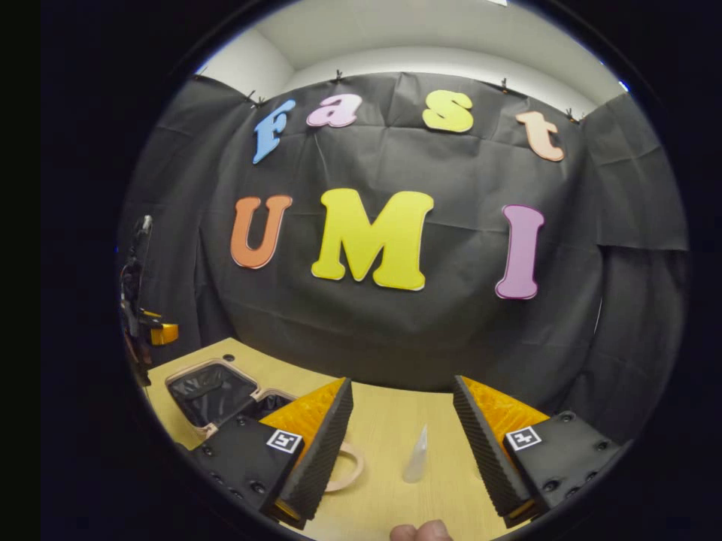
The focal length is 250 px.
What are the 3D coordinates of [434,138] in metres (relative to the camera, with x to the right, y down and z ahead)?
(0.241, -0.551, 0.703)

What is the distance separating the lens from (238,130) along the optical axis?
3.551 feet

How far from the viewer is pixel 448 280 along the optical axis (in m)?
0.644

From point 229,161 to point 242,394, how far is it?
4.235ft

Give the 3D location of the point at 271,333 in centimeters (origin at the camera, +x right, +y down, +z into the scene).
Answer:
(-35.6, 27.3, 84.4)

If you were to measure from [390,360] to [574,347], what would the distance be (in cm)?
67.6

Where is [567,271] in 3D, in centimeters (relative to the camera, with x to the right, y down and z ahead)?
(68.5, 0.1, 56.7)

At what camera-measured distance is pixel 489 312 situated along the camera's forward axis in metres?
0.608

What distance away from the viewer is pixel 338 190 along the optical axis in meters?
0.791

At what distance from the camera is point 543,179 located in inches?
23.47

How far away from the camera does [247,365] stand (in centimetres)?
71.9

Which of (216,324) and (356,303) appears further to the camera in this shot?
(216,324)

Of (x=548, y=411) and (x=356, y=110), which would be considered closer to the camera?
(x=548, y=411)

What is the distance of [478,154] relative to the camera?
2.190 feet

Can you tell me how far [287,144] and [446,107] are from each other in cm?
73.0

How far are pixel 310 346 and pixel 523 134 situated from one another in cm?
124.4

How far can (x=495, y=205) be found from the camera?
24.81 inches

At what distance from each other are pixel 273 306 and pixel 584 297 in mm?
1157

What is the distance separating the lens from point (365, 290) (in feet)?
2.363

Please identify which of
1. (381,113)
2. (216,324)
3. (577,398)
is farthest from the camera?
(216,324)

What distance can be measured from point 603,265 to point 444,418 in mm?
861

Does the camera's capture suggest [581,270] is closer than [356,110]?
Yes

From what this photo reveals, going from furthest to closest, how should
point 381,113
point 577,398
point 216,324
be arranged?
point 216,324 → point 381,113 → point 577,398
